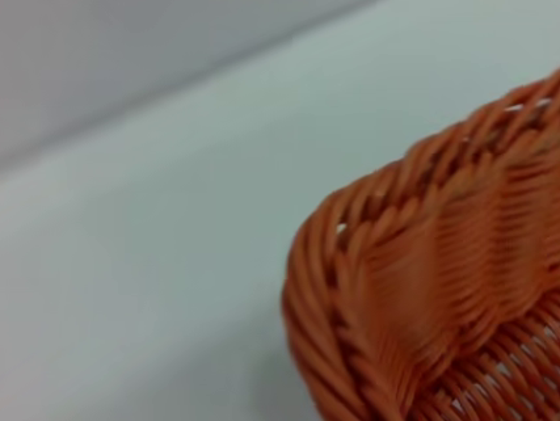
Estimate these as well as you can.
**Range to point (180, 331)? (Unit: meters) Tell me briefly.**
In camera coordinates, point (180, 331) has a depth of 0.349 meters.

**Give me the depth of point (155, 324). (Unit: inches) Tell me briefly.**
The distance between the lens and point (155, 324) is 13.9 inches.

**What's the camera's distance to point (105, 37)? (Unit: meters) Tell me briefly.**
Measured from the camera, point (105, 37) is 0.393 meters away.

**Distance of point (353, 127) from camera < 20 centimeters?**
No.

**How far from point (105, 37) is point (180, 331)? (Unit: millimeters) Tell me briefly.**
The distance of point (180, 331) from point (105, 37) is about 150 millimeters.

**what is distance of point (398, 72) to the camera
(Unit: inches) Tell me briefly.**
From where the picture was taken, point (398, 72) is about 16.1 inches away.

